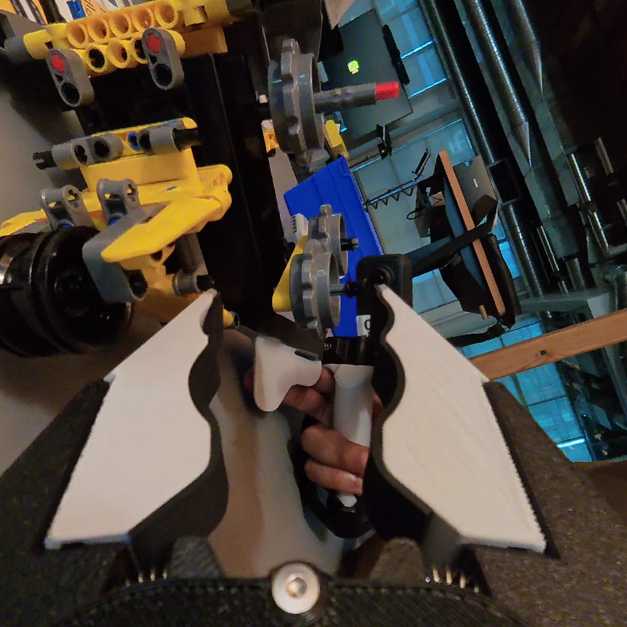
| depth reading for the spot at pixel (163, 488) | 6.6 cm. |
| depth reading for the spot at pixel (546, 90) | 437.5 cm. |
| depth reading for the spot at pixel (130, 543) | 5.9 cm. |
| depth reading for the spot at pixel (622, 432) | 451.8 cm. |
